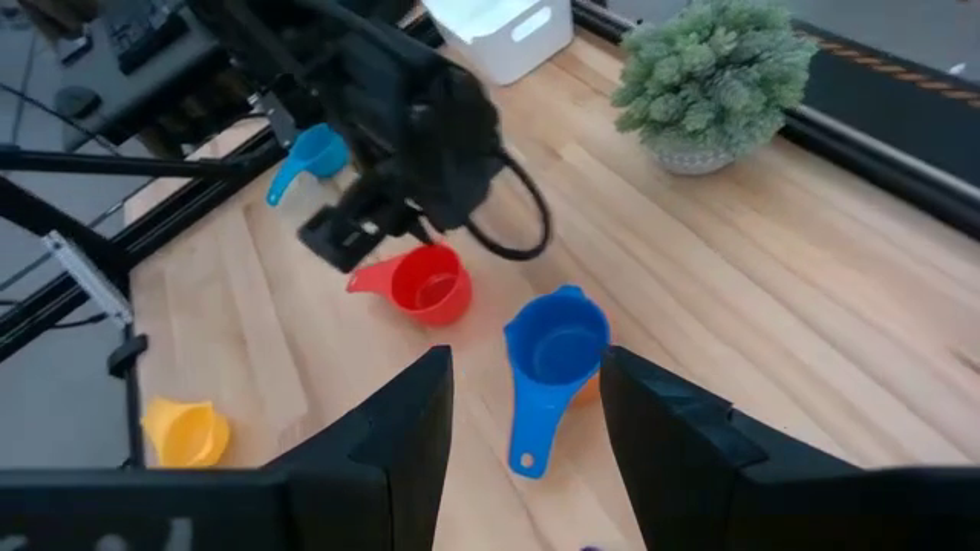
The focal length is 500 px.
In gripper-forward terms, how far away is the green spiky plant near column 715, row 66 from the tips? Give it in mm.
332 mm ahead.
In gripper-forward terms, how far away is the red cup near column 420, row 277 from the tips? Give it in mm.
382 mm ahead.
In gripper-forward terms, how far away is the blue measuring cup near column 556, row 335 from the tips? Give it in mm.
288 mm ahead.
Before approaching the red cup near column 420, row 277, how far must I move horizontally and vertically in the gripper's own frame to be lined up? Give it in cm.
To center the red cup near column 420, row 277 on the tool axis, the gripper moves 7.8 cm to the left and 12.3 cm down.
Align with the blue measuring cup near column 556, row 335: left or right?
My answer: right.
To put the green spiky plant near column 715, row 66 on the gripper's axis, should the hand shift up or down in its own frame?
To aim directly at the green spiky plant near column 715, row 66, the end effector must shift, in its own frame, up.
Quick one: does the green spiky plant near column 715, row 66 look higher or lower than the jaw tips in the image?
In the image, the green spiky plant near column 715, row 66 appears higher than the jaw tips.
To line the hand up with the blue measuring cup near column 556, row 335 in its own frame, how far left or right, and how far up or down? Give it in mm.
It's 51 mm to the right and 141 mm down in the gripper's frame.
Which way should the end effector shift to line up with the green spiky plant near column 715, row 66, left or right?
Right for the green spiky plant near column 715, row 66.
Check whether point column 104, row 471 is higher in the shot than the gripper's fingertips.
No.
